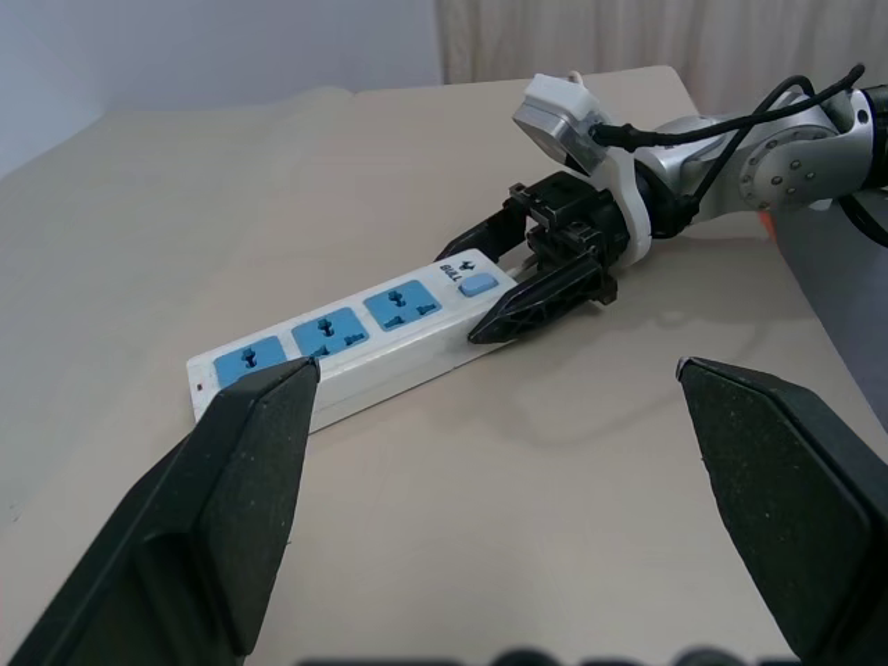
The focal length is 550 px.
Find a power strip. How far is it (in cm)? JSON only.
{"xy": [393, 336], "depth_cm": 29.1}
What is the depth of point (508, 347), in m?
0.323
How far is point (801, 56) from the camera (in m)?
1.041
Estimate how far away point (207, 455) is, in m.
0.066
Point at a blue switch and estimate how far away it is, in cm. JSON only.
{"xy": [479, 283], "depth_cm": 31.2}
